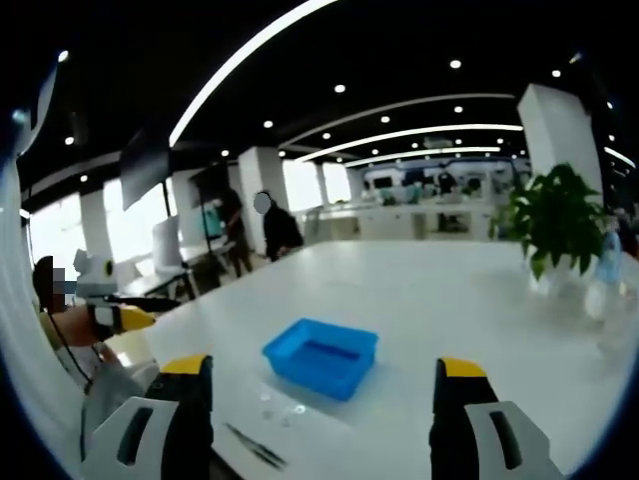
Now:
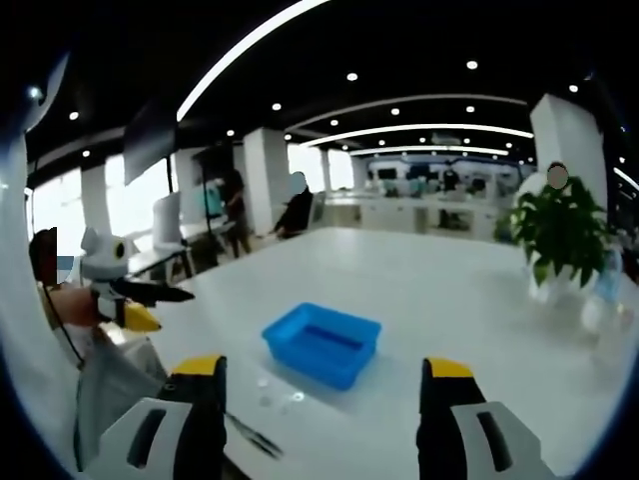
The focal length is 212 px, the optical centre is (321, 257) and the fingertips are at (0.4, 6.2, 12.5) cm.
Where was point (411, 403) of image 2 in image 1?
[418, 408]
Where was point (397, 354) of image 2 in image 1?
[397, 361]
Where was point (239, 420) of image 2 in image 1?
[241, 432]
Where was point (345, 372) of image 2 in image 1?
[345, 383]
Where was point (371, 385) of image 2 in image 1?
[372, 394]
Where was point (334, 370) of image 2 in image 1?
[334, 382]
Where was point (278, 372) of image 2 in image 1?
[279, 387]
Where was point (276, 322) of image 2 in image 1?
[275, 339]
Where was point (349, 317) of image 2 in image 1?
[347, 330]
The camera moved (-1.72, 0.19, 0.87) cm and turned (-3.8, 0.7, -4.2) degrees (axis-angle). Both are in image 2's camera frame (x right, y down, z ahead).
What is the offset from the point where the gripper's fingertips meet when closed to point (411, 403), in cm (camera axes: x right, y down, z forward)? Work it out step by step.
In image 1: (418, 408)
Lens distortion: too large to triangulate
Depth by eye ≈ 22.1 cm
Right of the camera ≈ 12.5 cm
Down from the camera ≈ 20.1 cm
Offset = (right, down, depth) - fingertips = (12.5, 20.1, 22.1) - (0.4, 6.2, 12.5) = (12.1, 13.9, 9.6) cm
Between the fingers? no
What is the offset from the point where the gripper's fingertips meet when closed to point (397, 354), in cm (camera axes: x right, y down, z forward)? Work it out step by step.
In image 1: (397, 361)
Lens distortion: too large to triangulate
Depth by eye ≈ 32.1 cm
Right of the camera ≈ 13.2 cm
Down from the camera ≈ 16.8 cm
Offset = (right, down, depth) - fingertips = (13.2, 16.8, 32.1) - (0.4, 6.2, 12.5) = (12.8, 10.6, 19.6) cm
Between the fingers? no
